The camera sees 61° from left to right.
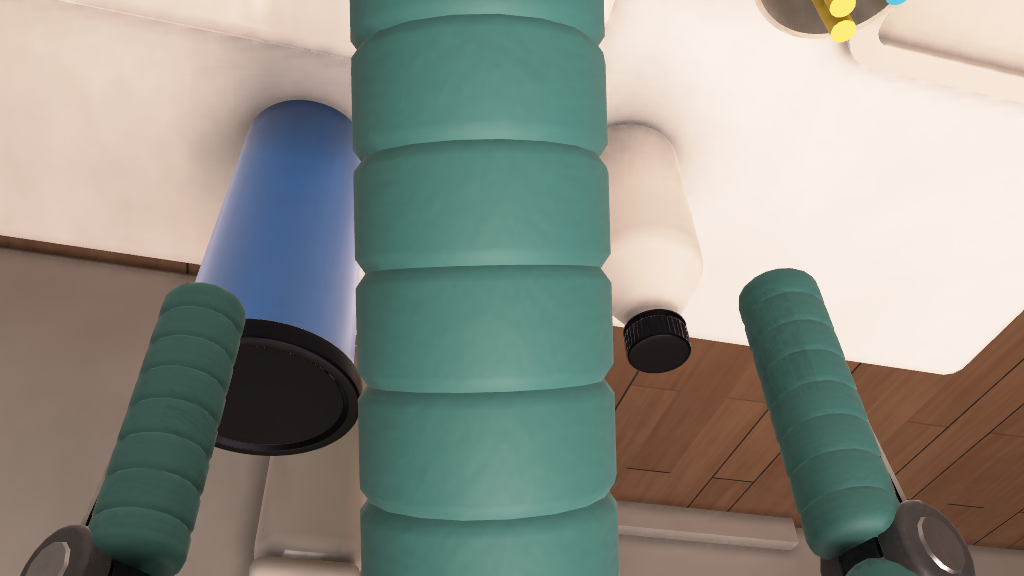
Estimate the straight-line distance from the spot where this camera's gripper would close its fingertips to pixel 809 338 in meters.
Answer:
0.06

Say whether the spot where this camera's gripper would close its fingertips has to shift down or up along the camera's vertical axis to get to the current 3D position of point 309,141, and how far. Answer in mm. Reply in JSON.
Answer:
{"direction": "up", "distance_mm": 50}

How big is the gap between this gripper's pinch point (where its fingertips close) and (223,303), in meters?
0.05

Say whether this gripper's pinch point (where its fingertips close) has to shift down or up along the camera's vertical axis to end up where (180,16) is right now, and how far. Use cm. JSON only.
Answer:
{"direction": "up", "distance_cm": 9.6}

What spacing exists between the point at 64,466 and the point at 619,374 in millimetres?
1204

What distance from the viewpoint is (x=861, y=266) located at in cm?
52.8

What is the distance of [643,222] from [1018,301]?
31.7 centimetres

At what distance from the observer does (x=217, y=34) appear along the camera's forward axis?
1.307 feet

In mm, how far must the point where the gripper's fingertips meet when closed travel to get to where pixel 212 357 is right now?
54

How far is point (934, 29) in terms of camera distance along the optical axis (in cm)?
40.6

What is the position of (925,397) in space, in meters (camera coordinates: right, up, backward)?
(1.058, -0.280, -2.217)

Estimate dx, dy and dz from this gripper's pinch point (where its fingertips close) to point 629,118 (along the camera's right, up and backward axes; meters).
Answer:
(0.063, 0.068, -0.310)

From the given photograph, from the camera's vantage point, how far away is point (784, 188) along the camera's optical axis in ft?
1.57

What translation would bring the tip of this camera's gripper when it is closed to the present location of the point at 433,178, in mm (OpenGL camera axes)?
(0, -13, 91)

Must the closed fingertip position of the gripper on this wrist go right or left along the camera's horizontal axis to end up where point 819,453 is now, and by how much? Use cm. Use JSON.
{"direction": "right", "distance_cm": 4.8}

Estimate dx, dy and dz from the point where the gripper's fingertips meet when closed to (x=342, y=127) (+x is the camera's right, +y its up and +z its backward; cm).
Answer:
(-7.9, 6.0, -29.2)

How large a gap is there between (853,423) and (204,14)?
0.33 metres

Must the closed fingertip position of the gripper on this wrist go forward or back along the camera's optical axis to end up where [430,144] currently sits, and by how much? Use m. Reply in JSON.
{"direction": "back", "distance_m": 0.090}

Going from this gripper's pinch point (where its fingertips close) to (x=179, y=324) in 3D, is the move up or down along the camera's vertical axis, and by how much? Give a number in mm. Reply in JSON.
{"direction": "down", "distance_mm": 24}

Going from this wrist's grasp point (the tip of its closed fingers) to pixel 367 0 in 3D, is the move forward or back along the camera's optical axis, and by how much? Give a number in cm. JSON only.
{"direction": "back", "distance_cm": 8.8}
